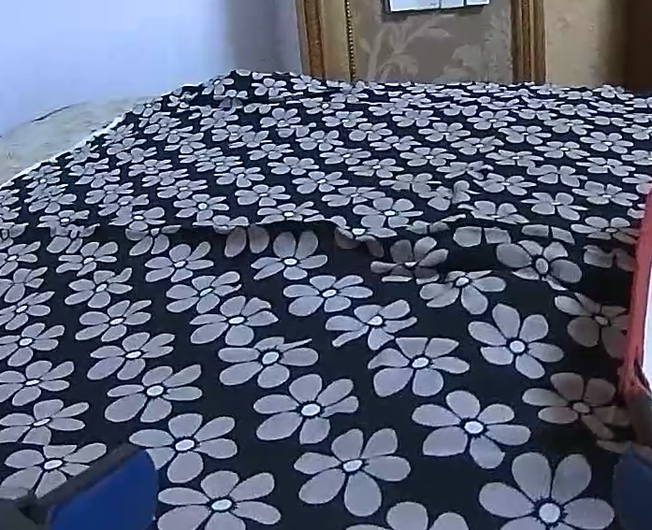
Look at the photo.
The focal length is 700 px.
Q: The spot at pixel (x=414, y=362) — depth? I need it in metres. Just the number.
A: 0.248
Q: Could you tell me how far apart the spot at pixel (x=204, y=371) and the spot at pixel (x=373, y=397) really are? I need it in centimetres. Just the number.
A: 6.8
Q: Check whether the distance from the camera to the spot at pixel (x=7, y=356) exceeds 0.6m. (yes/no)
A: no
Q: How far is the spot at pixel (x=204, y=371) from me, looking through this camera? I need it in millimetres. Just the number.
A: 262
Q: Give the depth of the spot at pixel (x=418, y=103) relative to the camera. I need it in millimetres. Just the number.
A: 602
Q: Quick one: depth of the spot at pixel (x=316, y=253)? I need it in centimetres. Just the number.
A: 33.9
